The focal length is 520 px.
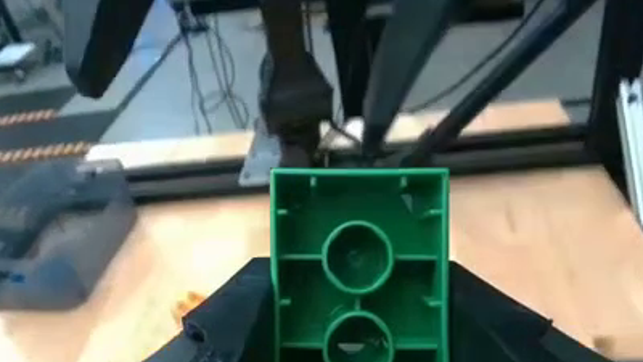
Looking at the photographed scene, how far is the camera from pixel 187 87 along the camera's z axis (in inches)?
126.64

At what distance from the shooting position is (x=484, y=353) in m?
0.073

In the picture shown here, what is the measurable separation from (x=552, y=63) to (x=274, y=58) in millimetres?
2373

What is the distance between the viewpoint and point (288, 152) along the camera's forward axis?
0.663m

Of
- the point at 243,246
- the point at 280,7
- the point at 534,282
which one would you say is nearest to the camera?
the point at 534,282

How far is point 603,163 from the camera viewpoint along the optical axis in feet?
2.043

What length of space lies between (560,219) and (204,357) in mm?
567

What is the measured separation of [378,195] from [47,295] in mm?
552

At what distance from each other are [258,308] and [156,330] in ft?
1.568

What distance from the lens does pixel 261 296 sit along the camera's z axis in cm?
8.7

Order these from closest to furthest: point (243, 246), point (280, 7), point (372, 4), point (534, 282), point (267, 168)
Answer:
point (534, 282) < point (280, 7) < point (243, 246) < point (267, 168) < point (372, 4)

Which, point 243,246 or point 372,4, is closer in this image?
point 243,246

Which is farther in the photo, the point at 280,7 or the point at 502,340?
the point at 280,7

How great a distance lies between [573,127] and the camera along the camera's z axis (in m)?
0.665

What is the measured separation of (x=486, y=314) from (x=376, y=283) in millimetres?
19

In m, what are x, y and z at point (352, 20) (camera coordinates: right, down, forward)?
(0.063, -0.330, 1.093)

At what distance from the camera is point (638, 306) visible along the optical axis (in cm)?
45.9

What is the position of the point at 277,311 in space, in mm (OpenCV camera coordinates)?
(-8, 24, 93)

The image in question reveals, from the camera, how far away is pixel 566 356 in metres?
0.067

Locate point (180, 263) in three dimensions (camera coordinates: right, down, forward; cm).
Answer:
(-16.4, 9.5, 59.5)

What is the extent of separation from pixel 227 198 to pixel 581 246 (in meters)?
0.421

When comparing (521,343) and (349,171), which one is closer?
(521,343)

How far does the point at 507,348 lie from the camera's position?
2.70 inches
